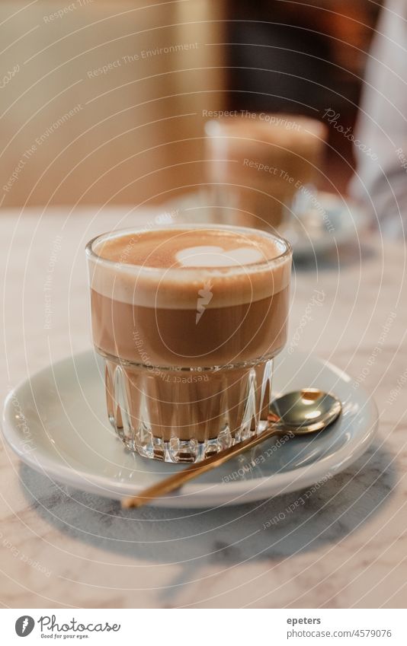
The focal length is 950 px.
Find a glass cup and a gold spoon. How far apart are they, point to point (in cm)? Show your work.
Glass cup: pixel (187, 345), depth ≈ 37.2 cm
Gold spoon: pixel (280, 423), depth ≈ 39.4 cm
Offset across the image ≈ 5.0 cm
Depth offset = 39.4 − 37.2 = 2.2 cm
Straight-line distance = √(offset across the image² + depth offset²) = √(5.0² + 2.2²) = 5.5 cm
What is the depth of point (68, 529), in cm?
34.2
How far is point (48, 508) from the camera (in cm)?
35.2
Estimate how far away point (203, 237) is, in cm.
42.7
